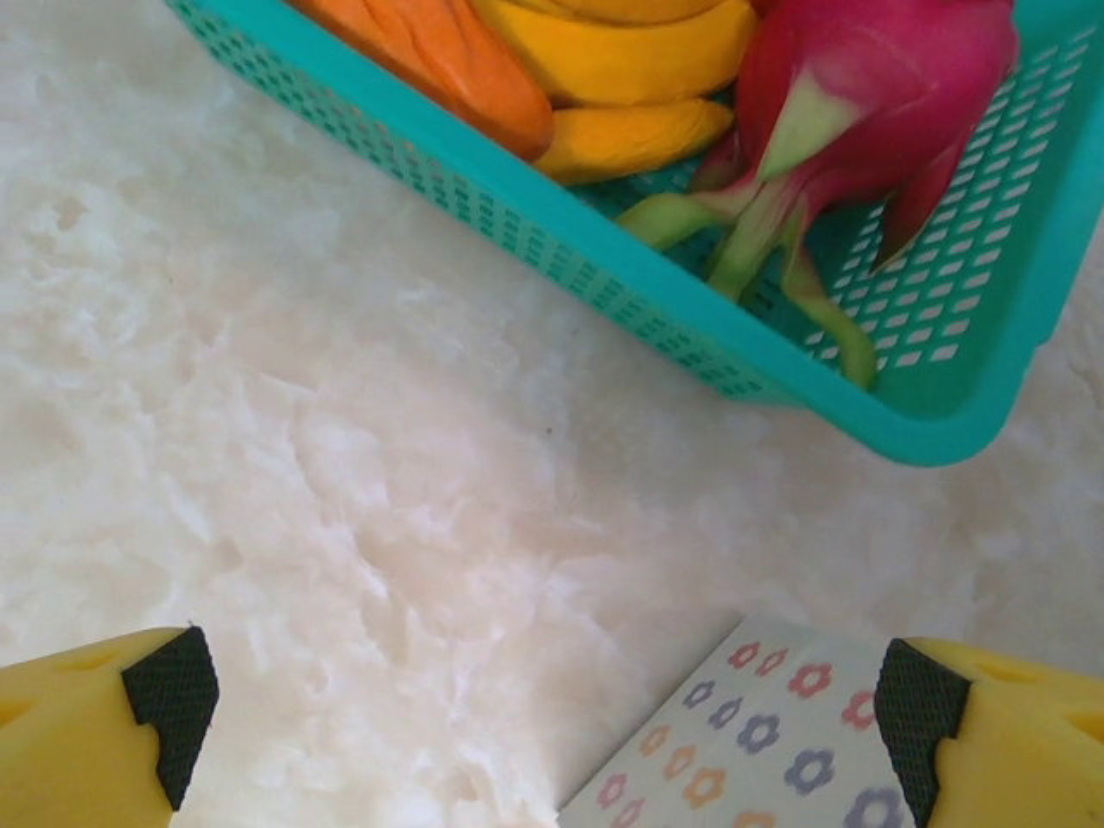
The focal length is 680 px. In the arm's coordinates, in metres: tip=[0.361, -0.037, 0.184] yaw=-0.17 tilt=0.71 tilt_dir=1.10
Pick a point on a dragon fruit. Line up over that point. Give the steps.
Dragon fruit: pixel (865, 95)
Where the gripper would land: (434, 603)
Error right in the picture: about 0.131 m
Error up in the picture: about 0.172 m
Picture right, in the arm's axes = (cos(yaw), sin(yaw)) = (cos(-0.17), sin(-0.17)) = (0.986, -0.169)
Picture up, in the arm's axes = (-sin(yaw), cos(yaw)) = (0.169, 0.986)
Move = error right * picture right + error up * picture up = 0.131 * (0.986, -0.169) + 0.172 * (0.169, 0.986) = (0.158, 0.147) m
Goal = tip + move = (0.361, -0.037) + (0.158, 0.147) = (0.519, 0.110) m
Length of the move = sqrt(0.158^2 + 0.147^2) = 0.216 m
Lined up already (within 0.02 m)? 0.216 >= 0.02, so no
